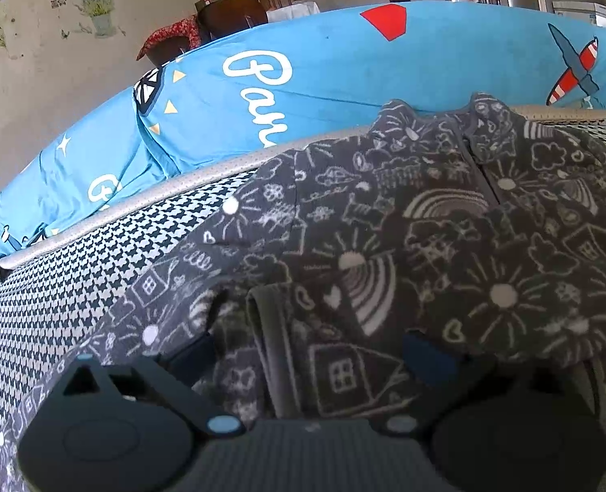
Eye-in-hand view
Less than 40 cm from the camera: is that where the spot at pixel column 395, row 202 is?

Yes.

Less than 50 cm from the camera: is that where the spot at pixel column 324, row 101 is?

Yes.

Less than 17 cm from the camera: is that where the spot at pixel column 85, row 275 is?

No.

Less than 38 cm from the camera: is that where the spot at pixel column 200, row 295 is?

Yes.

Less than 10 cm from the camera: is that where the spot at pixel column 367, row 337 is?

No.

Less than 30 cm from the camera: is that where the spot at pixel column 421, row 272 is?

Yes.

